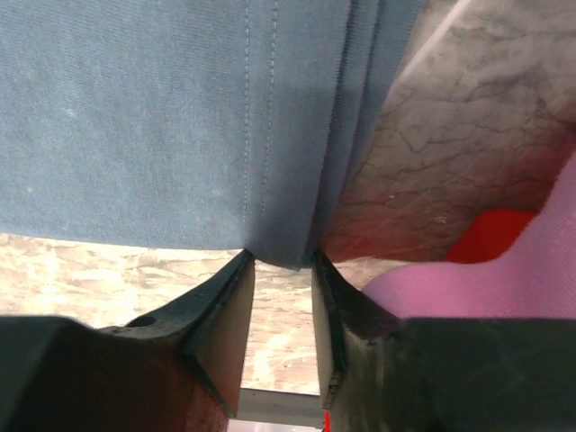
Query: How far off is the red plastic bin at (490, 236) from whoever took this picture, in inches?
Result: 4.6 inches
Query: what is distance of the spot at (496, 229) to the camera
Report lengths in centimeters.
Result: 11.6 centimeters
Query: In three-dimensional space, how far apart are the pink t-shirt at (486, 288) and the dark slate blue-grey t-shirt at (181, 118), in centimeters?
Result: 9.1 centimeters
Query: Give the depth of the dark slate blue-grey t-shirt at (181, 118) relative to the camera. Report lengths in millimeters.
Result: 100 millimeters
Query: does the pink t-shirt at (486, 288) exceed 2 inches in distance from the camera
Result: yes
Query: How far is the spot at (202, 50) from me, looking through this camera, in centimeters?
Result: 8.5 centimeters
